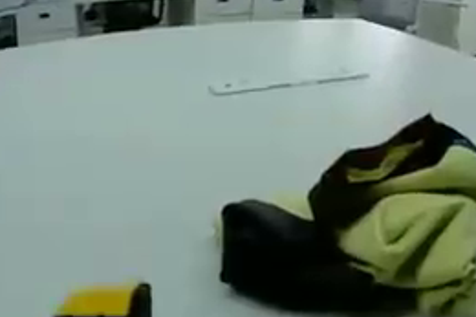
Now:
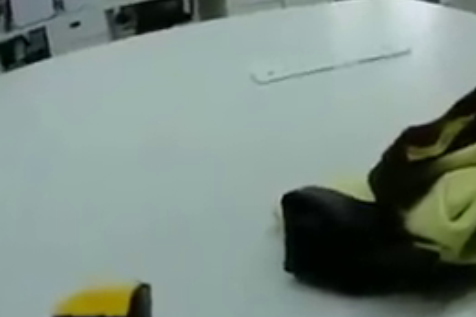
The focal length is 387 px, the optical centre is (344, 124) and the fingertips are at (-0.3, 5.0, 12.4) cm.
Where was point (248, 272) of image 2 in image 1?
[186, 280]
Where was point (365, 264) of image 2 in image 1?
[300, 281]
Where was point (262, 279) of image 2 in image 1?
[200, 288]
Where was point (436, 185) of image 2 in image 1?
[374, 208]
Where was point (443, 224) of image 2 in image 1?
[379, 247]
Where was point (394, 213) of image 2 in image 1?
[331, 232]
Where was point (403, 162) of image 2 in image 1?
[343, 183]
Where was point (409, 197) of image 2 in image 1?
[346, 218]
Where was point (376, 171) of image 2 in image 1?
[315, 190]
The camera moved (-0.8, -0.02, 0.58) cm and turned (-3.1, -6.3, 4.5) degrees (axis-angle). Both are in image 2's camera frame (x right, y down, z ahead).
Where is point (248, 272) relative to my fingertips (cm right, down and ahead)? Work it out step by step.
Same point in image 1: (186, 280)
Lens distortion: too large to triangulate
Estimated depth ≈ 25.1 cm
Right of the camera ≈ -6.7 cm
Down from the camera ≈ 10.3 cm
Offset = (right, down, depth) − fingertips = (-6.7, 10.3, 25.1) − (-0.3, 5.0, 12.4) = (-6.4, 5.3, 12.7) cm
Between the fingers? no
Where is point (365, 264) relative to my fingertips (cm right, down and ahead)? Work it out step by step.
Same point in image 1: (300, 281)
Lens distortion: too large to triangulate
Estimated depth ≈ 22.8 cm
Right of the camera ≈ 1.3 cm
Down from the camera ≈ 8.7 cm
Offset = (right, down, depth) − fingertips = (1.3, 8.7, 22.8) − (-0.3, 5.0, 12.4) = (1.6, 3.7, 10.4) cm
Between the fingers? no
